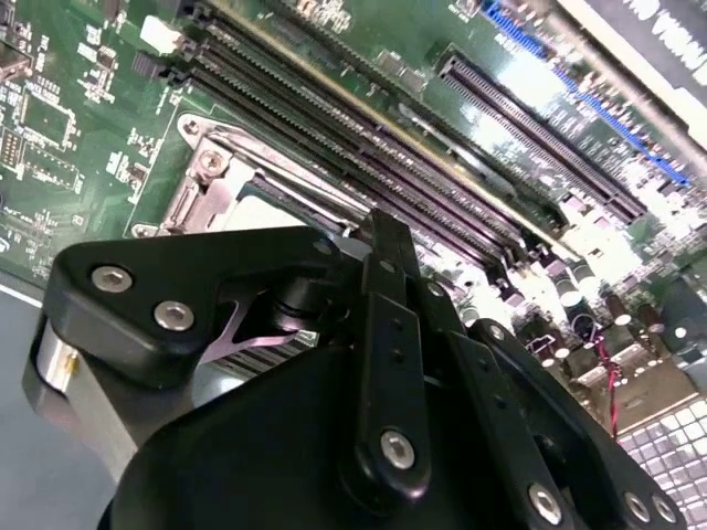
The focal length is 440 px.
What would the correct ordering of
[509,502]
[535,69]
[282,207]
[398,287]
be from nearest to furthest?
1. [509,502]
2. [398,287]
3. [535,69]
4. [282,207]

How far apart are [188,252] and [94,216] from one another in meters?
0.120

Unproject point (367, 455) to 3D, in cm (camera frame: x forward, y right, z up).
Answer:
(6.1, 0.2, -2.7)

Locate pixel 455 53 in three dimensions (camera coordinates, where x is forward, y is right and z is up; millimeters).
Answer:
(127, 30, 61)

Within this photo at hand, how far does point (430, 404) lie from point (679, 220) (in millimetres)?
140

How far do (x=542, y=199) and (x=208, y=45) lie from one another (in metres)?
0.124

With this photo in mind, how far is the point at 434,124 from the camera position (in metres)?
0.146

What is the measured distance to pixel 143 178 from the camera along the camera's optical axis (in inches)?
6.66

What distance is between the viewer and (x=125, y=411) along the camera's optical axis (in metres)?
0.068

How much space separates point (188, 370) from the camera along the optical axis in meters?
0.075

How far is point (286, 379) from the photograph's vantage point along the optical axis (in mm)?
76

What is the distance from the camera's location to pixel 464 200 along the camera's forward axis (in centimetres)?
16.5

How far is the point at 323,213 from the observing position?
0.545ft

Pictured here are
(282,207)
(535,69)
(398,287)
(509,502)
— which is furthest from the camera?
(282,207)

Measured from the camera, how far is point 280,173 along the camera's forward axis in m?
0.162

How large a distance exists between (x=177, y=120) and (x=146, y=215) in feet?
0.152

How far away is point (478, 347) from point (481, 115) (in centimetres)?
8.4

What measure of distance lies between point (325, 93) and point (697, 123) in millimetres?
101

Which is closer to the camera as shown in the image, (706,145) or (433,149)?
(706,145)

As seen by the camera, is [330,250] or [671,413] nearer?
[330,250]

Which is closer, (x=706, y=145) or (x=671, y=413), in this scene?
(x=706, y=145)

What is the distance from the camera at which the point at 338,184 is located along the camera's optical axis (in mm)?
165

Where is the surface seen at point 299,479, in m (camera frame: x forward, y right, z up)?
(0.062, -0.007, -0.031)
